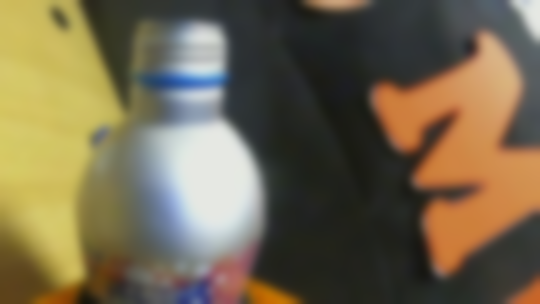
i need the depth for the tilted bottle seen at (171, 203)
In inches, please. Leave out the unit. 3.1
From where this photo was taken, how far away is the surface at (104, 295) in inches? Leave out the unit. 3.5
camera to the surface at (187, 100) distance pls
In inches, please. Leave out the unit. 3.3
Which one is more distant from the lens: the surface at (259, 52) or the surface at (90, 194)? surface at (259, 52)
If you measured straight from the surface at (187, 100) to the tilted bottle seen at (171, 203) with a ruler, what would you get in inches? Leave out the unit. 1.2
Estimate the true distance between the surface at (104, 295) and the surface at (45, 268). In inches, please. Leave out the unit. 7.2
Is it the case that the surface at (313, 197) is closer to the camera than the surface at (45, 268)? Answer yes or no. no
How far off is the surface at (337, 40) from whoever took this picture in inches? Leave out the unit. 19.7
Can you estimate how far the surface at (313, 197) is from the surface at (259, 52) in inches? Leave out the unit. 10.7
